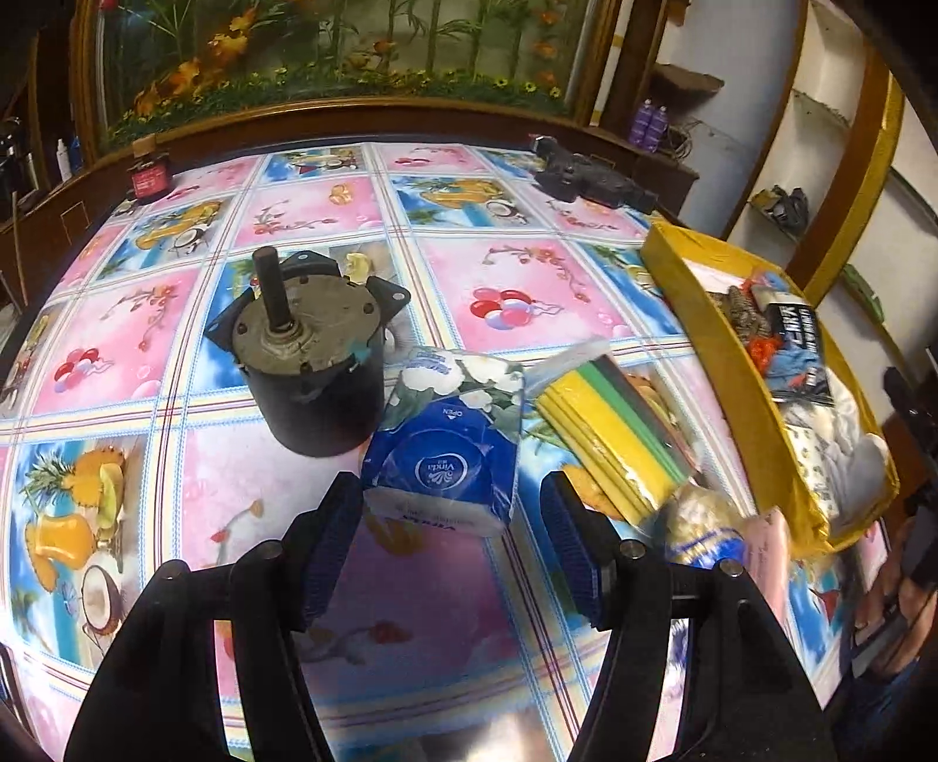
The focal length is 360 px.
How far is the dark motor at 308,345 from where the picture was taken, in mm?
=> 112 millimetres or so.
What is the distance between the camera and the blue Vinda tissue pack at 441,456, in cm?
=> 12.6 centimetres.
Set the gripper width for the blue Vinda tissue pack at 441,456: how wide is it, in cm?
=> 5.1 centimetres wide.
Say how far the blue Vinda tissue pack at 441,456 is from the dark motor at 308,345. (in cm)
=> Just about 5.9 centimetres.
